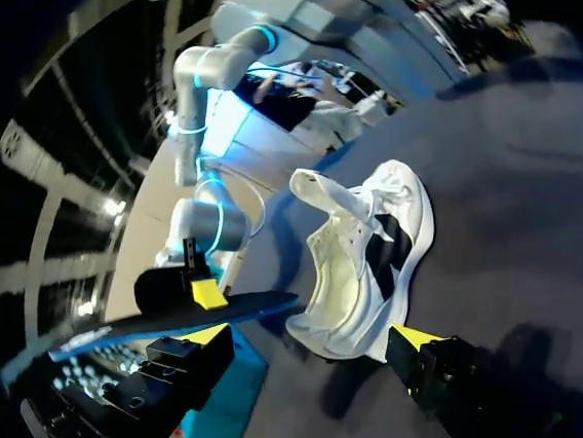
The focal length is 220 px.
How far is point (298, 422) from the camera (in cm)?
27.7
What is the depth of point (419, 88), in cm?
54.8
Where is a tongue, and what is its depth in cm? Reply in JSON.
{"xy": [348, 204], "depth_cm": 21.2}
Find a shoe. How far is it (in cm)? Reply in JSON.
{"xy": [376, 235], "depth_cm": 22.7}
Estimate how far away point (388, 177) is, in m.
0.255
